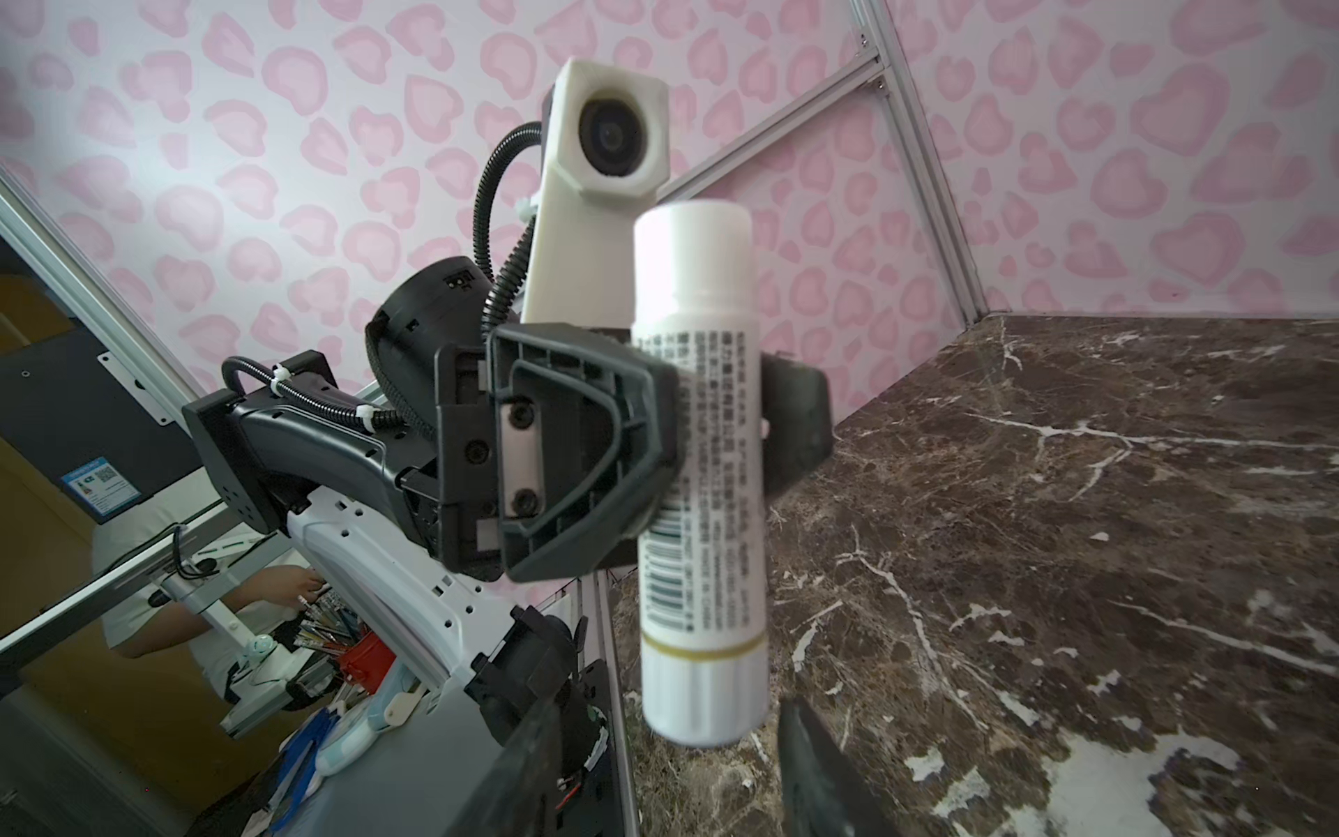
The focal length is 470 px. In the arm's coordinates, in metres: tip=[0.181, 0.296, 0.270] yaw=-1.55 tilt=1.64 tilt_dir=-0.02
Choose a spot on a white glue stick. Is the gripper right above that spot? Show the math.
White glue stick: pixel (699, 547)
Where the gripper would land: (660, 688)
Error right in the picture ≈ 0.023 m
Error up in the picture ≈ 0.000 m
Picture right, in the arm's axes = (cos(yaw), sin(yaw)) = (cos(-1.55), sin(-1.55)) = (0.021, -1.000)
Picture up, in the arm's axes = (-sin(yaw), cos(yaw)) = (1.000, 0.021)
Move = error right × picture right + error up × picture up = 0.023 × (0.021, -1.000) + 0.000 × (1.000, 0.021) = (0.000, -0.023) m
Goal = tip + move = (0.181, 0.296) + (0.000, -0.023) = (0.181, 0.273) m
Distance to move = √(0.000² + (-0.023)²) = 0.023 m
Lined up (within 0.02 m)? 0.023 ≥ 0.02, so no
